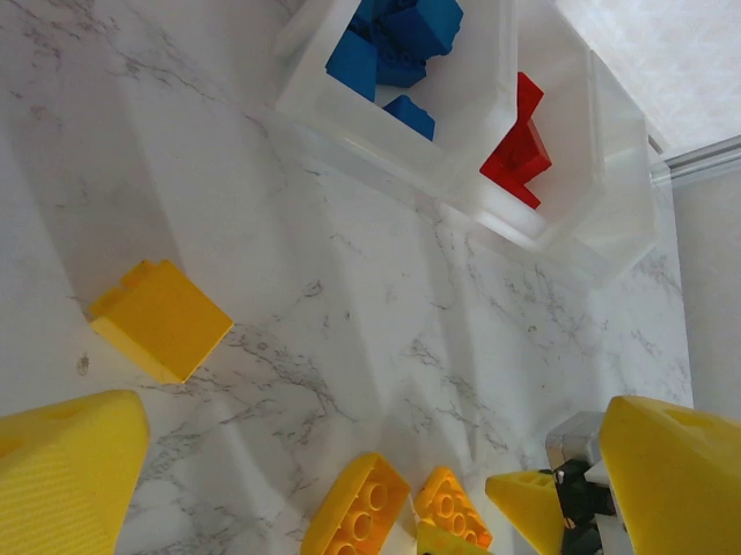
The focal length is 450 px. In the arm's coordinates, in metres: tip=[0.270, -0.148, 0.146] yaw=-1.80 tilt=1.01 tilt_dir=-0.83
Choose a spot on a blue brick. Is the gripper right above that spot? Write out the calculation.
Blue brick: at (423, 26)
Where the gripper would land: (163, 402)
Offset right in the picture ≈ 0.109 m
Offset up in the picture ≈ 0.227 m
Picture right, in the arm's axes = (cos(yaw), sin(yaw)) = (cos(-1.80), sin(-1.80)) = (-0.227, -0.974)
Picture up, in the arm's axes = (-sin(yaw), cos(yaw)) = (0.974, -0.227)
Move = offset right × picture right + offset up × picture up = 0.109 × (-0.227, -0.974) + 0.227 × (0.974, -0.227) = (0.196, -0.158) m
Target = tip + move = (0.270, -0.148) + (0.196, -0.158) = (0.466, -0.306) m
Distance to move = √(0.196² + (-0.158)²) = 0.252 m
Lined up (within 0.02 m)? 0.252 ≥ 0.02, so no
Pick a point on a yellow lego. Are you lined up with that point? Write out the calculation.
Yellow lego: at (158, 318)
Where the gripper would land: (163, 402)
Offset right in the picture ≈ -0.016 m
Offset up in the picture ≈ 0.031 m
Picture right, in the arm's axes = (cos(yaw), sin(yaw)) = (cos(-1.80), sin(-1.80)) = (-0.227, -0.974)
Picture up, in the arm's axes = (-sin(yaw), cos(yaw)) = (0.974, -0.227)
Move = offset right × picture right + offset up × picture up = -0.016 × (-0.227, -0.974) + 0.031 × (0.974, -0.227) = (0.034, 0.009) m
Target = tip + move = (0.270, -0.148) + (0.034, 0.009) = (0.304, -0.139) m
Distance to move = √(0.034² + 0.009²) = 0.035 m
Lined up (within 0.02 m)? 0.035 ≥ 0.02, so no
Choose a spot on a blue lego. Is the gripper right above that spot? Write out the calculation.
Blue lego: at (402, 109)
Where the gripper would land: (163, 402)
Offset right in the picture ≈ 0.109 m
Offset up in the picture ≈ 0.176 m
Picture right, in the arm's axes = (cos(yaw), sin(yaw)) = (cos(-1.80), sin(-1.80)) = (-0.227, -0.974)
Picture up, in the arm's axes = (-sin(yaw), cos(yaw)) = (0.974, -0.227)
Move = offset right × picture right + offset up × picture up = 0.109 × (-0.227, -0.974) + 0.176 × (0.974, -0.227) = (0.147, -0.146) m
Target = tip + move = (0.270, -0.148) + (0.147, -0.146) = (0.417, -0.294) m
Distance to move = √(0.147² + (-0.146)²) = 0.207 m
Lined up (within 0.02 m)? 0.207 ≥ 0.02, so no
